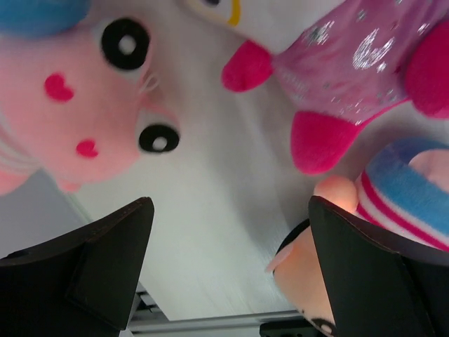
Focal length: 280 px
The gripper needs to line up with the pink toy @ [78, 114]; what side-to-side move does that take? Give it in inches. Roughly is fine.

Looks like 3 in left.

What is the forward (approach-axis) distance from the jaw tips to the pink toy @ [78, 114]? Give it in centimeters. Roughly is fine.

Around 4 cm forward.

